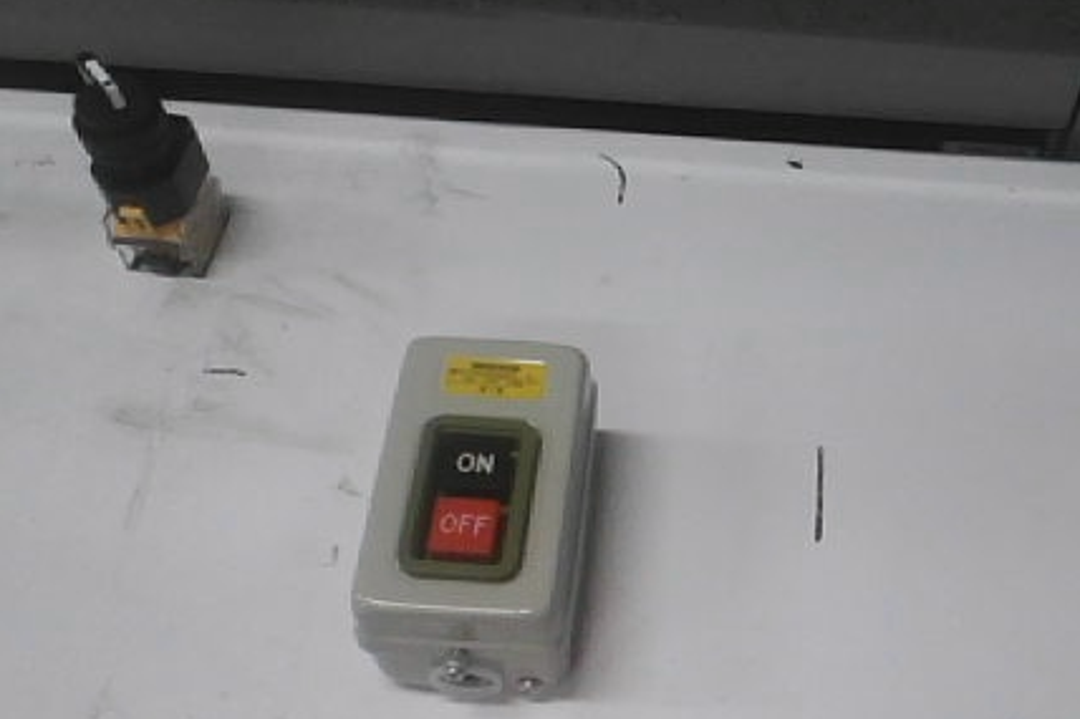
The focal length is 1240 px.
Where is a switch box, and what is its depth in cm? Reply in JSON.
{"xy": [465, 584], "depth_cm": 33.1}
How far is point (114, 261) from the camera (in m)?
0.451
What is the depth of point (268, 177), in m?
0.475
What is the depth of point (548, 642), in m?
0.339
